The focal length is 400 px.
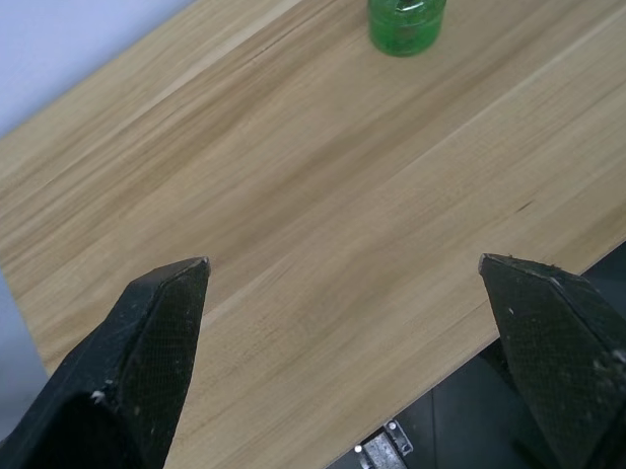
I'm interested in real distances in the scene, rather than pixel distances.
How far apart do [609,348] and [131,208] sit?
0.266 m

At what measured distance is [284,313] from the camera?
22.7 cm

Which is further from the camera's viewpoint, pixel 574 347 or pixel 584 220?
pixel 584 220

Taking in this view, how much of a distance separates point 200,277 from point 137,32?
0.274 meters

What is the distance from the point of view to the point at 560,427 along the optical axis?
0.071m

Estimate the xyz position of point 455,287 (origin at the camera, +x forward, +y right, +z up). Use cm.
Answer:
(21.4, 7.6, -2.8)

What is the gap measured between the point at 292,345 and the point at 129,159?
0.171 m

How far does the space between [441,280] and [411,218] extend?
3.8cm

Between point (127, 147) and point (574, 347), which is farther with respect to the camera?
point (127, 147)

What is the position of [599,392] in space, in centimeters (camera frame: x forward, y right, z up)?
(6.1, 4.5, -2.5)

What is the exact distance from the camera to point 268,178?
0.250 m

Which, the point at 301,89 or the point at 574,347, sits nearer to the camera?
the point at 574,347

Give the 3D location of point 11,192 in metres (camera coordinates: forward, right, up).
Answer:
(0.289, -0.220, 0.031)

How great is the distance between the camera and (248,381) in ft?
0.725

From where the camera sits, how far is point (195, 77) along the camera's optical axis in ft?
0.929

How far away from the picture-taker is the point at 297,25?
0.277m

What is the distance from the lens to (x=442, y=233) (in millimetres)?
222

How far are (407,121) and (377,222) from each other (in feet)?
0.217

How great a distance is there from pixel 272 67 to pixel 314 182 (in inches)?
3.62

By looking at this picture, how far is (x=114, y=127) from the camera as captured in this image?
28.6cm

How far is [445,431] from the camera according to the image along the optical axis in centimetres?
85.0
